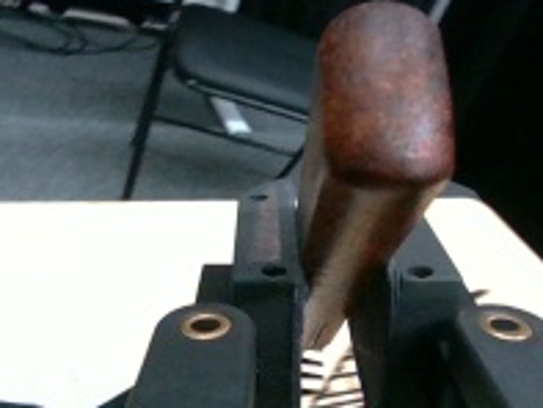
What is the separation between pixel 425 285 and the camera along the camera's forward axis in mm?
77

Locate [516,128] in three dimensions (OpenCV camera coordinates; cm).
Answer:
(59.4, -18.3, 145.8)

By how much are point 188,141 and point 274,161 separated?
25.8 centimetres

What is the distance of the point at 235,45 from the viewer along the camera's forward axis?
49.98 inches

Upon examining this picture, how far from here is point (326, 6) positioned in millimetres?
1096

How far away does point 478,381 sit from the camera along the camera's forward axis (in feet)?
0.214

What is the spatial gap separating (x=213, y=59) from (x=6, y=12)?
113.2 cm

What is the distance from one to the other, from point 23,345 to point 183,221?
17.5 centimetres

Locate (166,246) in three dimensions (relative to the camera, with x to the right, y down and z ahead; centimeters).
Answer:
(-8.2, 3.3, 46.5)

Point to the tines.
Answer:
[329, 376]

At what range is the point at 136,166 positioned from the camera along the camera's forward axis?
49.08 inches

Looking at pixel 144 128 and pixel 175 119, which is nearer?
pixel 144 128

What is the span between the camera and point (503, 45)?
1.455 m

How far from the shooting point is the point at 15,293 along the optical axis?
38.1 cm

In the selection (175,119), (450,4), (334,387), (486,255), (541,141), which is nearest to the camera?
(334,387)

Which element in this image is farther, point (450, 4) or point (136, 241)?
point (450, 4)

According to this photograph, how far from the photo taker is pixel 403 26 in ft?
0.205

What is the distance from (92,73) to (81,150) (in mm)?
417

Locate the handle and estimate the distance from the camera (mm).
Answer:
(376, 106), 59 mm
